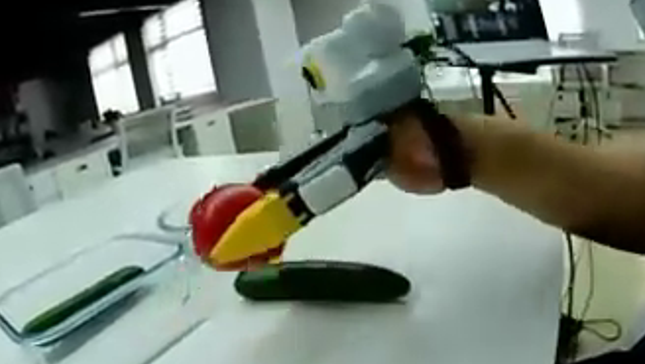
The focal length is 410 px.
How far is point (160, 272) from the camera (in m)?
0.348
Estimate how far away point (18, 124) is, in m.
3.272
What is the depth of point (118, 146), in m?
2.773
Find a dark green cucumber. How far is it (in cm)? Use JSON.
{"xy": [321, 282], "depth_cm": 34.6}
